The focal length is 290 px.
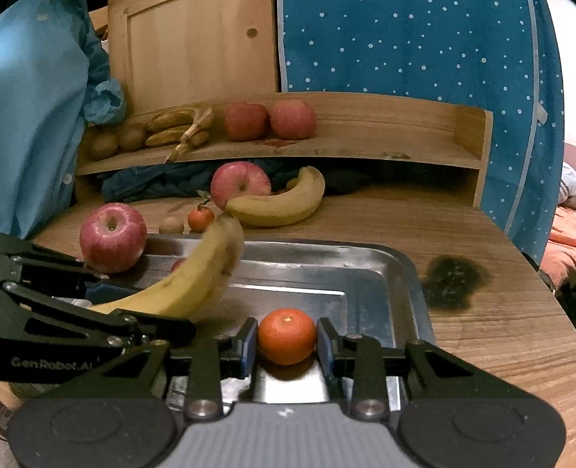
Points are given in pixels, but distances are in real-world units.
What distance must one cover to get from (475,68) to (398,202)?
10.83 inches

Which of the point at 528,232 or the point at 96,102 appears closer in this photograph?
the point at 528,232

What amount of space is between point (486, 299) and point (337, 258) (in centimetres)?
13.0

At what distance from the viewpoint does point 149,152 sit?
0.423m

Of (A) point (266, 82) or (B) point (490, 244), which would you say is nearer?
(B) point (490, 244)

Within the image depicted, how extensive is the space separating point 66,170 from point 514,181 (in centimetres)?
78.2

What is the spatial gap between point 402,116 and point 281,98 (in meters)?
0.194

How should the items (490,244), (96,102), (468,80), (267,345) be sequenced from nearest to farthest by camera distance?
(267,345) → (490,244) → (468,80) → (96,102)

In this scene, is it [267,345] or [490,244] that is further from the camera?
[490,244]

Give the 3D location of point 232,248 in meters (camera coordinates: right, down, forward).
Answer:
(-0.035, 0.009, 0.176)

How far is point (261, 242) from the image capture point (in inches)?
9.71

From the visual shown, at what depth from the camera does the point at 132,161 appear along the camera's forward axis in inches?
15.51

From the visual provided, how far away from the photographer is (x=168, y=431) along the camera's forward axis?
0.133 feet

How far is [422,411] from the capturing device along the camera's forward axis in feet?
0.151

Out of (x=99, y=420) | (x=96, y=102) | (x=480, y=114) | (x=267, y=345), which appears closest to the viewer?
(x=99, y=420)

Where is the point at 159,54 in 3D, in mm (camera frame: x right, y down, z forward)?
(-239, -345, 422)

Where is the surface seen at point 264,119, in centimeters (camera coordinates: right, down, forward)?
(-3.4, -16.6, 38.8)

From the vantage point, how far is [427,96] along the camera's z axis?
1.276ft

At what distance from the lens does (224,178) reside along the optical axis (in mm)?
296

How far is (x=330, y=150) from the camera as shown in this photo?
0.347 meters

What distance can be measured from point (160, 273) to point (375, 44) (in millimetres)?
440

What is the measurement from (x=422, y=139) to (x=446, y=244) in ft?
0.703

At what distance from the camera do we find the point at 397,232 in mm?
282
